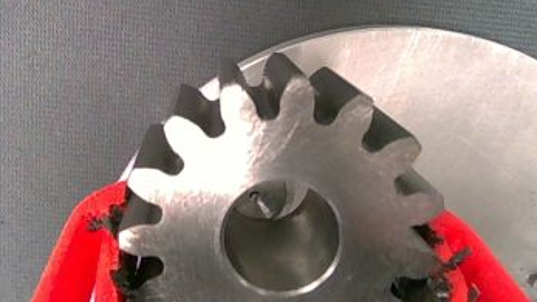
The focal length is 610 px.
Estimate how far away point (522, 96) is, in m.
0.13
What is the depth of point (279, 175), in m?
0.07
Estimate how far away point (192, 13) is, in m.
0.13
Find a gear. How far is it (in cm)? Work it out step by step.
Pixel: (229, 197)
Edge pixels: (137, 153), (392, 281)
Size in the image = sqrt((392 - 137)^2 + (281 - 153)^2) = 285 px
Real size ≈ 3.7 cm
Distance = focal length * real size / size in the image = 610 * 3.7 / 285 = 7.9 cm
